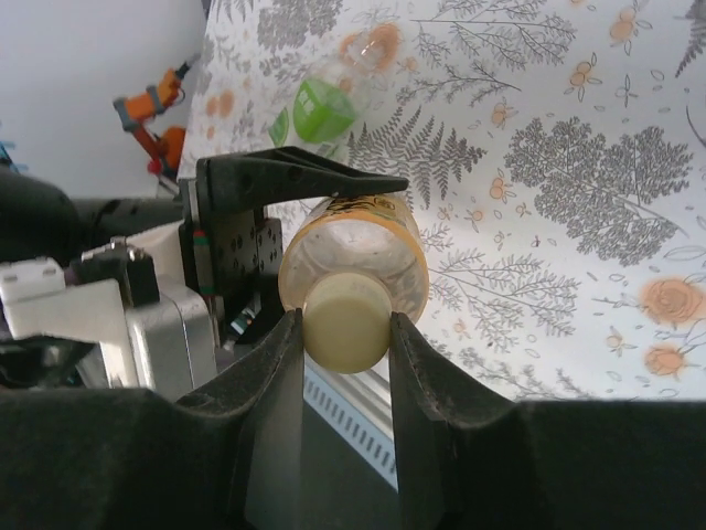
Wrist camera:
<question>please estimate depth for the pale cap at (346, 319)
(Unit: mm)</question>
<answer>approx. 139 mm</answer>
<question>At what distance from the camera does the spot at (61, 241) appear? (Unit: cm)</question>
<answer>approx. 19.6 cm</answer>
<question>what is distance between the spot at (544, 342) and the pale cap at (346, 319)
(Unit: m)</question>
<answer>approx. 0.240 m</answer>
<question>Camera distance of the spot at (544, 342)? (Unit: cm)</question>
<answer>approx. 32.5 cm</answer>
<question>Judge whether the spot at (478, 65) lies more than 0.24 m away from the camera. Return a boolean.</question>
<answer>true</answer>
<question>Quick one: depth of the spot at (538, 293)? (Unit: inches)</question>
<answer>approx. 12.9 in</answer>
